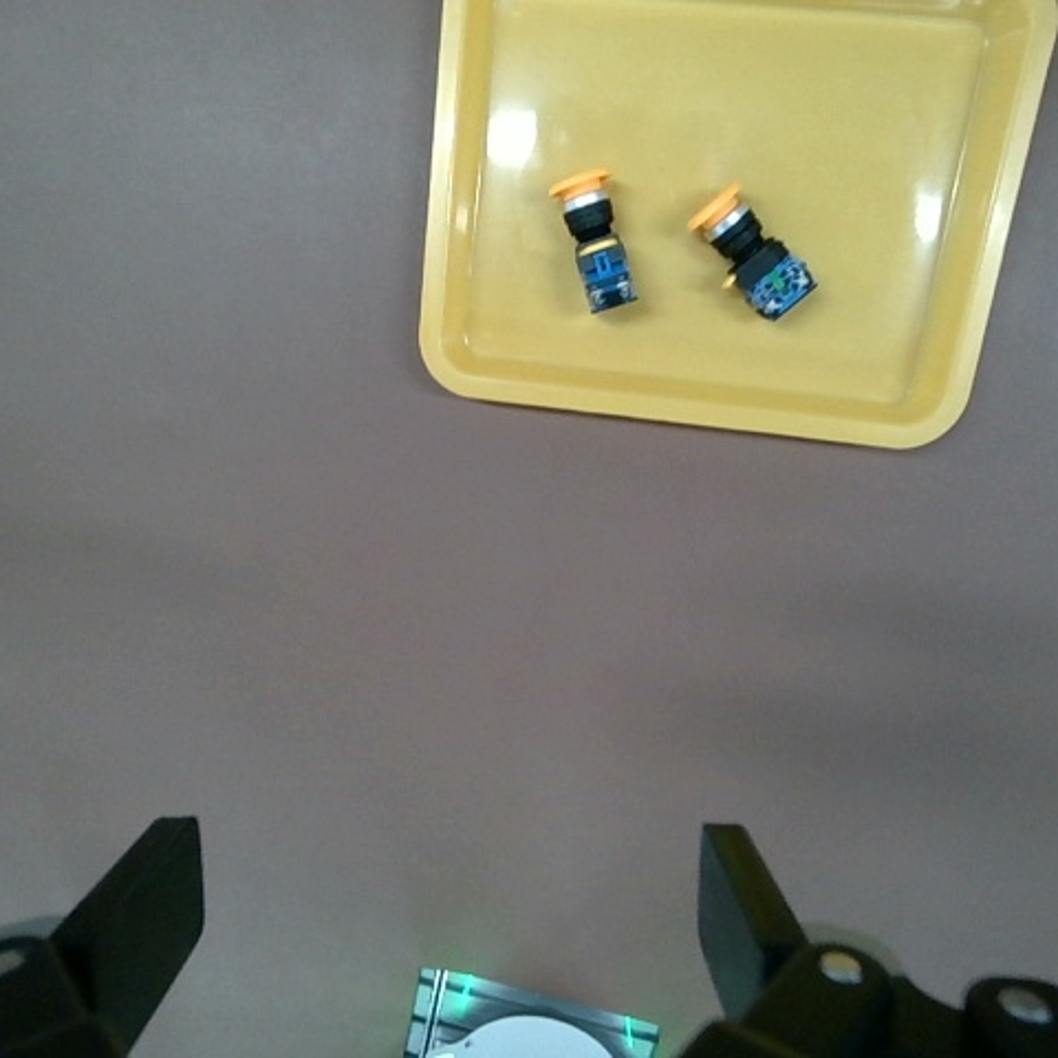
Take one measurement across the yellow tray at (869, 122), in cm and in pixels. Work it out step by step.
Real size: about 33.6 cm
Edge pixels: (433, 183), (1009, 226)
Size in the image = sqrt((1009 - 433)^2 + (226 - 183)^2) = 578 px
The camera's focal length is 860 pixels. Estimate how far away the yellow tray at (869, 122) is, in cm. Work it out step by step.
Distance = focal length * real size / size in the image = 860 * 33.6 / 578 = 50.0 cm
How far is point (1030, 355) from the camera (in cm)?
51.8
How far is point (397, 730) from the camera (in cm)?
63.6
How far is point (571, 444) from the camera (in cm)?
56.7
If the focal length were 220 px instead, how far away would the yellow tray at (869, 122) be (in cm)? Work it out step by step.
Distance = focal length * real size / size in the image = 220 * 33.6 / 578 = 12.8 cm
